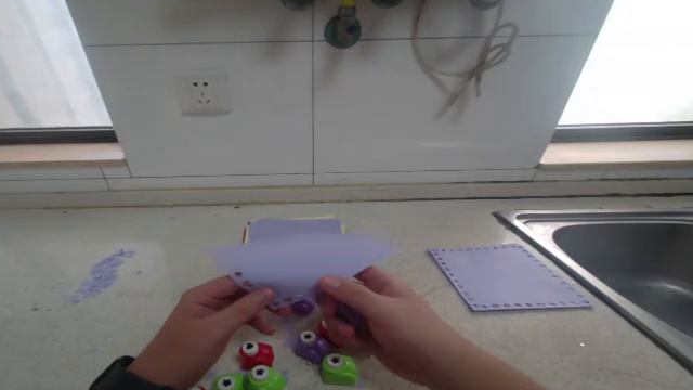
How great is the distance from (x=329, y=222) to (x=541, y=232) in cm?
36.5

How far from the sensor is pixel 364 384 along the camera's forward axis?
317 mm

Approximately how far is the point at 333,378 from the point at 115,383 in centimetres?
18.3

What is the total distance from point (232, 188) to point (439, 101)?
437 millimetres

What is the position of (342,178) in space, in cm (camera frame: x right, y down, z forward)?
(-1.3, -4.3, 68.6)

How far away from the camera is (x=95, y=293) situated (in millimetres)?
405

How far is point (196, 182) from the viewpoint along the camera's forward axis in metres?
0.65

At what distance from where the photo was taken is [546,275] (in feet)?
1.63

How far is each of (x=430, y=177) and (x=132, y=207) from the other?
0.62 m

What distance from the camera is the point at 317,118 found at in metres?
0.61

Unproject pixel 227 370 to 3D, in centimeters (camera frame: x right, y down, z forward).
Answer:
(-11.9, 23.2, 31.7)

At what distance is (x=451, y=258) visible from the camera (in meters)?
0.52

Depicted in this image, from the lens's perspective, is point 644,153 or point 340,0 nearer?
point 340,0

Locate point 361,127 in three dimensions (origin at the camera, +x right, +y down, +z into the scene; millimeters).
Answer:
(22, -162, 630)

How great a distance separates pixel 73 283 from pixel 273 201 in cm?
38.2

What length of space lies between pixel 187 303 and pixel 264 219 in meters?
0.35

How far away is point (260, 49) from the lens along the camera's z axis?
531 millimetres

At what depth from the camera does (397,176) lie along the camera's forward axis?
69.2cm

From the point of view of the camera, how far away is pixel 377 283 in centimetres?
28.5
